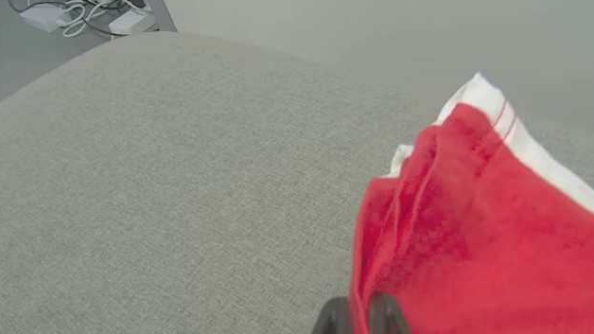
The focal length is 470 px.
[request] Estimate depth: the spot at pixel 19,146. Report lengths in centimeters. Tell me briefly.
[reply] 41.2 cm or so.
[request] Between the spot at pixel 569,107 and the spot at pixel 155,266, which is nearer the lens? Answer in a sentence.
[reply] That's the spot at pixel 155,266.
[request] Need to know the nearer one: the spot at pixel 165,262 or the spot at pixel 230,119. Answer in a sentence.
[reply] That's the spot at pixel 165,262.
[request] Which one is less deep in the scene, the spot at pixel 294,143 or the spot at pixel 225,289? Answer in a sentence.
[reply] The spot at pixel 225,289 is nearer the lens.
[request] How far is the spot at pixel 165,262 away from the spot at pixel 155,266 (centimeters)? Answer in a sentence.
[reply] It comes to 0.6 cm.
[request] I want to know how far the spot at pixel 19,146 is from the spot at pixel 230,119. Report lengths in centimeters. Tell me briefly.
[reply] Around 18.0 cm, point to point.
